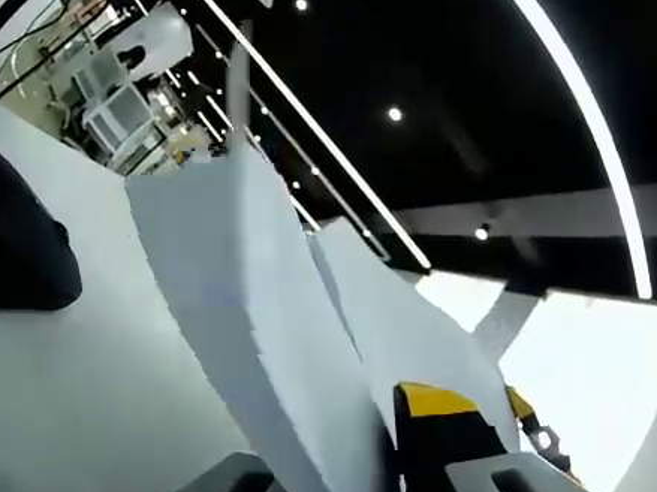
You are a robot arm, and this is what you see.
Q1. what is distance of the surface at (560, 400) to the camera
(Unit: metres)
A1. 1.89 m.

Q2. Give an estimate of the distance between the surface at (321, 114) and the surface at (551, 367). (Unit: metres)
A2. 4.14 m.

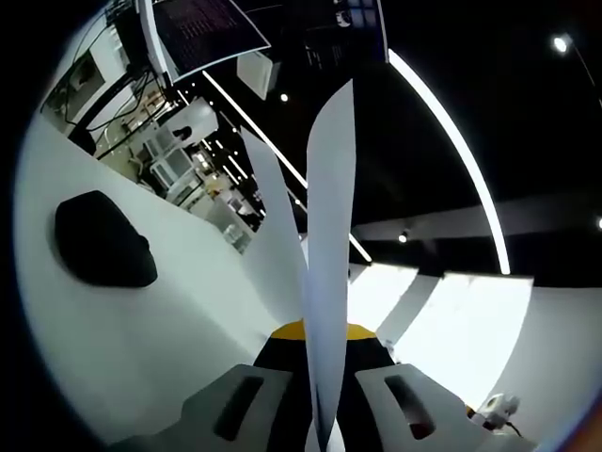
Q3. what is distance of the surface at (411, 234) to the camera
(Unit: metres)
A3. 3.21 m.

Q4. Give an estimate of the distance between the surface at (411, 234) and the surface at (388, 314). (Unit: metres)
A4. 1.49 m.

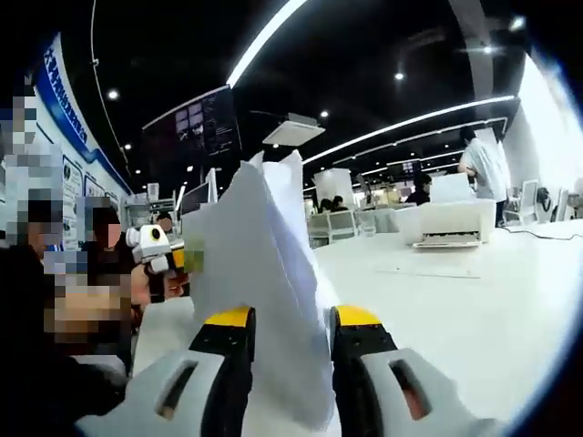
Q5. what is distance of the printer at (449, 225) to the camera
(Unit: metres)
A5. 0.53 m.

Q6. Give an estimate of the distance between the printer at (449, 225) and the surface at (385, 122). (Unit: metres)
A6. 4.02 m.

